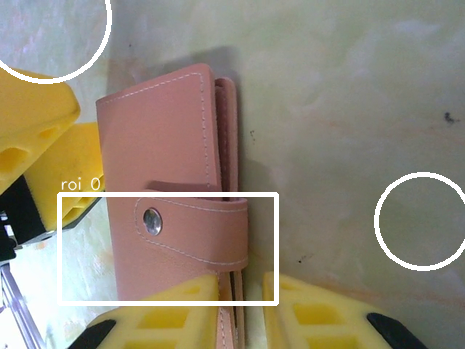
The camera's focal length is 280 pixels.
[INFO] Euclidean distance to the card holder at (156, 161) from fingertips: 2 in
